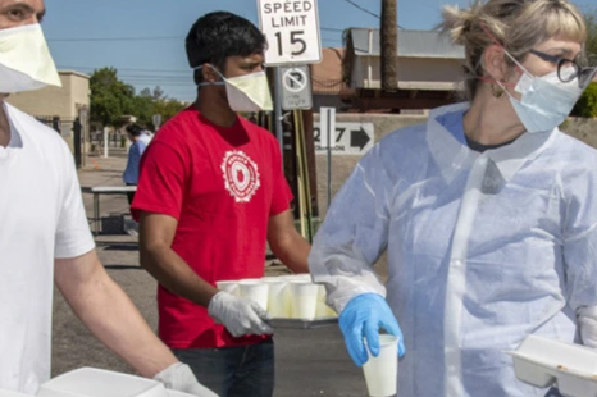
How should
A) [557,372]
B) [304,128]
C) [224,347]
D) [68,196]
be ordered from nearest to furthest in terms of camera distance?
[557,372], [68,196], [224,347], [304,128]

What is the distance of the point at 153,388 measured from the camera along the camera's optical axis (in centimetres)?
242

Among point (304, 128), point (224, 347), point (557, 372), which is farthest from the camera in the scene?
point (304, 128)

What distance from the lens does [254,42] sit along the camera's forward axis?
12.9 ft

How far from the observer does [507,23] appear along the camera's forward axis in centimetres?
256

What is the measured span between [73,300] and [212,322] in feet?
2.91

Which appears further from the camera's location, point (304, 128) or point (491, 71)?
point (304, 128)

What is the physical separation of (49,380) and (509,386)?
1.04 m

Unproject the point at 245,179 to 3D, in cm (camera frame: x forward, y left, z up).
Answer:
(379, 18, 6)

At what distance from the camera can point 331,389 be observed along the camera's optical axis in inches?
308

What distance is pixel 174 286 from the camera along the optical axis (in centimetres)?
355

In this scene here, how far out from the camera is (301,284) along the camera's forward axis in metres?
3.40

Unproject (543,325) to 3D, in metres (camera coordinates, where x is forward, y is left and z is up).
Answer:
(2.47, -0.57, -0.29)

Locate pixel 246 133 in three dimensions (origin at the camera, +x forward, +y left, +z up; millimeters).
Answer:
(3923, 181, 226)

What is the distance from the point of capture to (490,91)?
2.59 m

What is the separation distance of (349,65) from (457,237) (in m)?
48.3

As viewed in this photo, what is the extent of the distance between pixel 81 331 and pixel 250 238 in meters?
6.52

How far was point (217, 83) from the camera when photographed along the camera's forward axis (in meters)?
3.84

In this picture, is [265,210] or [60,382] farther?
[265,210]

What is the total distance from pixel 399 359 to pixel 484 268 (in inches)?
11.7

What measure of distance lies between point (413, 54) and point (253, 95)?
48345mm

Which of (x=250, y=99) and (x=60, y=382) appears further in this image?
(x=250, y=99)

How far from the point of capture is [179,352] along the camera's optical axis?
12.1 feet
